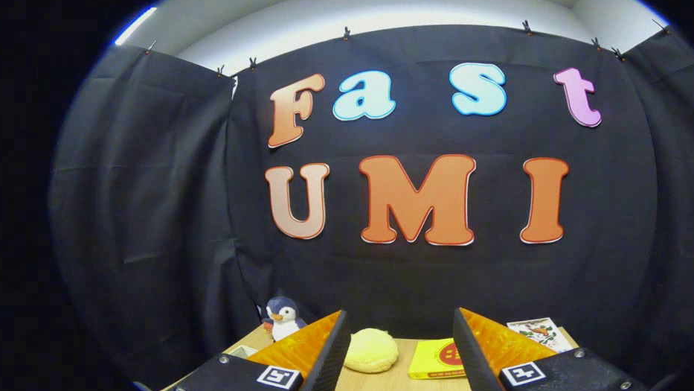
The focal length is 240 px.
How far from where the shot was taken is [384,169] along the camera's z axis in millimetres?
780

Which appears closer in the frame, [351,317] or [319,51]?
[351,317]

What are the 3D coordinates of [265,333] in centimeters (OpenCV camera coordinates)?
(-34.8, 57.6, 75.6)

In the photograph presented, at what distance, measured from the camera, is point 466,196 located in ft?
2.18

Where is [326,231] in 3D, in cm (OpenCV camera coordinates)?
(-7.9, 14.6, 87.9)

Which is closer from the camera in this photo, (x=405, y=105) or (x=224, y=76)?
(x=405, y=105)

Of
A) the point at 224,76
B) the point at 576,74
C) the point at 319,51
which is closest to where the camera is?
the point at 576,74

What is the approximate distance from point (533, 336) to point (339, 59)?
53.74 inches

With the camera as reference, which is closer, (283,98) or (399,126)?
(399,126)

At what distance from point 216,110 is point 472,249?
139.5 centimetres

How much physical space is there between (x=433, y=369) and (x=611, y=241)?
2.507ft

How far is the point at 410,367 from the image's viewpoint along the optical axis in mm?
484

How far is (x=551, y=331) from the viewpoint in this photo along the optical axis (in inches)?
16.14

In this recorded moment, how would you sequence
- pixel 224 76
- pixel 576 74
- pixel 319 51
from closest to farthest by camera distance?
pixel 576 74
pixel 319 51
pixel 224 76

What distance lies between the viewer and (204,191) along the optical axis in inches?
40.10

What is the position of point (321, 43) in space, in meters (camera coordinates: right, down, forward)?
(-0.178, -0.853, 0.982)

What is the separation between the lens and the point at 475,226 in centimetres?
65.0

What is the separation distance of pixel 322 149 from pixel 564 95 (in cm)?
92.7

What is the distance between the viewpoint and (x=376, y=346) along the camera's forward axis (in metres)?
0.53

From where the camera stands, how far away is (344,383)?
482 millimetres

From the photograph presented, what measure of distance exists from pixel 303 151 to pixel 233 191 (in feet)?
1.45

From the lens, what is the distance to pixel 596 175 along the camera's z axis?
18.91 inches

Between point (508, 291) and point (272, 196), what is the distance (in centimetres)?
97.2
